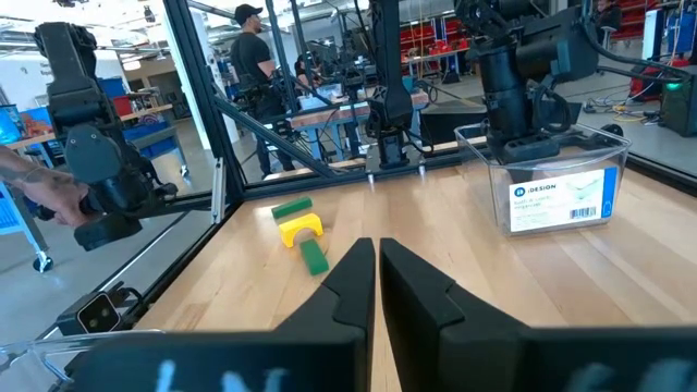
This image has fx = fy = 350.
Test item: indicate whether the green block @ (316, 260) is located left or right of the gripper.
Left
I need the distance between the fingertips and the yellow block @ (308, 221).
~44.0 cm
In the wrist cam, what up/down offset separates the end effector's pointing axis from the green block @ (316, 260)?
Down: 19.0 cm
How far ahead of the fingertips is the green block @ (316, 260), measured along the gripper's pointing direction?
~30.5 cm
